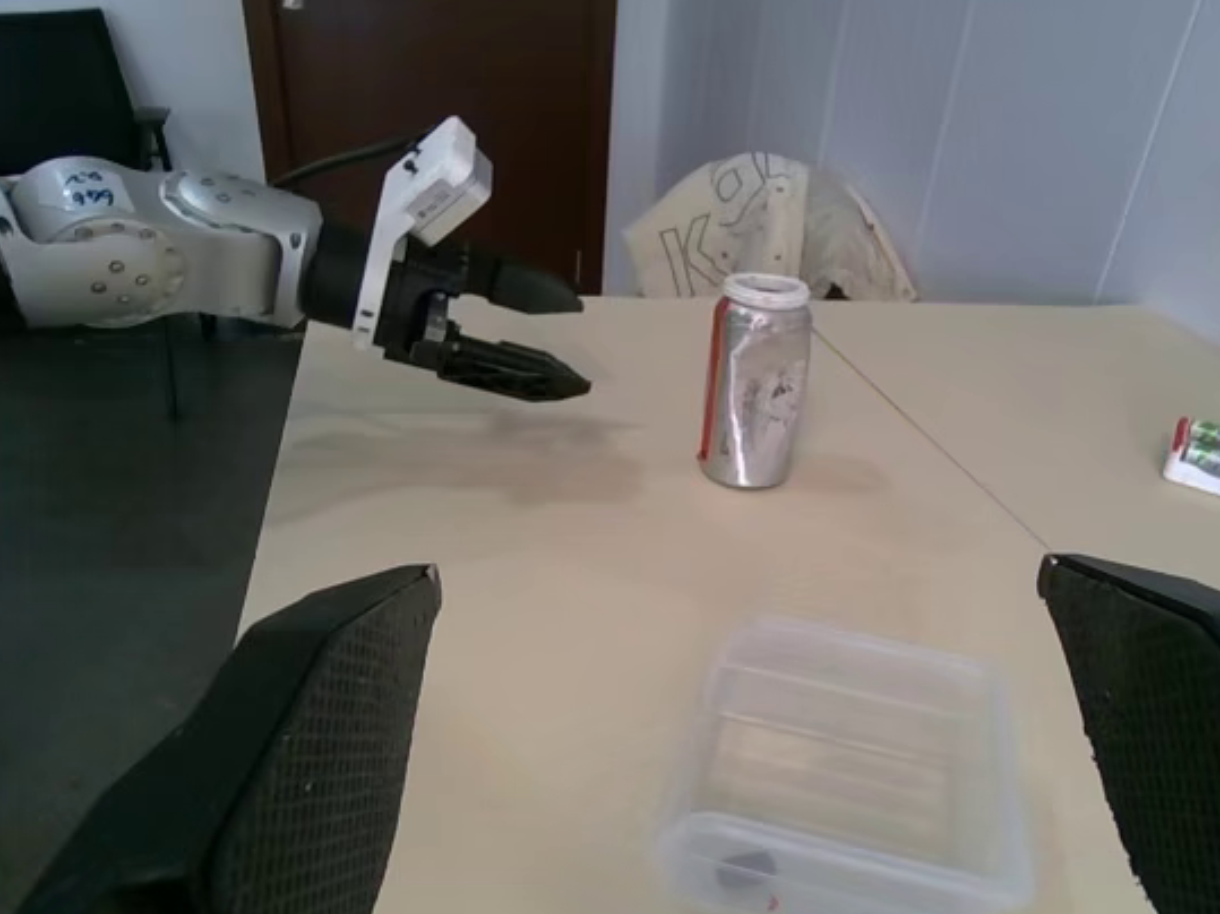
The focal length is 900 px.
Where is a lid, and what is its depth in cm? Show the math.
Pixel: (759, 290)
Endpoints: (723, 291), (809, 291)
Size in pixels = 809 - 723 = 86 px
Physical size ≈ 4.4 cm
Depth = focal length * physical size / size in pixels = 900 * 4.4 / 86 = 46.0 cm
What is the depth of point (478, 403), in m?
0.553
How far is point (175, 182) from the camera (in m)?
0.385
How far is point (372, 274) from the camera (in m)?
0.393
